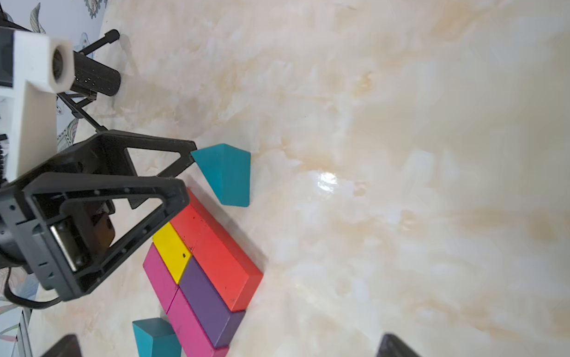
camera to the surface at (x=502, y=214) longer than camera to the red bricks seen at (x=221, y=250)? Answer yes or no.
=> No.
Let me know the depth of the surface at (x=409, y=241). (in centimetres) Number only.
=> 16.6
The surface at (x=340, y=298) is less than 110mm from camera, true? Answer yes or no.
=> No.
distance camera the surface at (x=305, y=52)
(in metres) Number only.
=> 0.225
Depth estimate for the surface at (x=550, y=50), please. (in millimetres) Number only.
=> 149
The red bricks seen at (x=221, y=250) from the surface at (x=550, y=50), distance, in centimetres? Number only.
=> 19.6
